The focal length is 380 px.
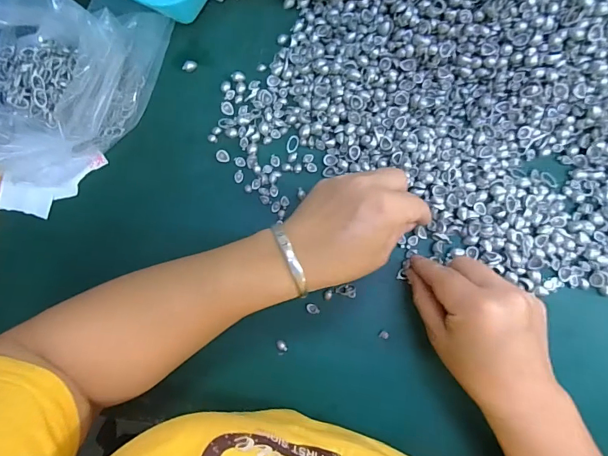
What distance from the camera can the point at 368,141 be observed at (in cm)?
34.0

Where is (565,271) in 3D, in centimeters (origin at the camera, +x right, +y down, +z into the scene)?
(21.7, 3.5, 33.7)

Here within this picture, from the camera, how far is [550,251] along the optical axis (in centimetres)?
33.7

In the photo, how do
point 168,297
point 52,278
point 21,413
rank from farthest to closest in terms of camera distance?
point 52,278 → point 168,297 → point 21,413

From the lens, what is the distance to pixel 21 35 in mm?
349

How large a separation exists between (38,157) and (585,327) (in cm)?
48.3

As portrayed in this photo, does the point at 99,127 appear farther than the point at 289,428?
Yes

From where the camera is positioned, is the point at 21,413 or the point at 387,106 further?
the point at 387,106

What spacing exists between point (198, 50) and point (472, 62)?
0.813ft

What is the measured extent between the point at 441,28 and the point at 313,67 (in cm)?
11.0

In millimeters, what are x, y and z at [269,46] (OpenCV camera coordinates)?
(-34, -174, 355)

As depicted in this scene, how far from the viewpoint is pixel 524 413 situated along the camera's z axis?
25.8 centimetres

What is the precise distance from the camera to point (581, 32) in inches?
12.04

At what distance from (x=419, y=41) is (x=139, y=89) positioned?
0.255 m

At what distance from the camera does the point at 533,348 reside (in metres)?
0.265

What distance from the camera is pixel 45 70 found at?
1.012 ft

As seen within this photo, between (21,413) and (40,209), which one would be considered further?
(40,209)

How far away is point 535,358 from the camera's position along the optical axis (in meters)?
0.265

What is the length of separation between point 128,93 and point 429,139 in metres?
0.277

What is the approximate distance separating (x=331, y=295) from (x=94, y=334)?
0.183 meters

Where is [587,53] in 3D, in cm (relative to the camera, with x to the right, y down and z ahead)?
(22.5, -14.0, 31.5)

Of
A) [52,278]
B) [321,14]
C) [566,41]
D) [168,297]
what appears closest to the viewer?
[168,297]

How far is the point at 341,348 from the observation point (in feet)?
1.080
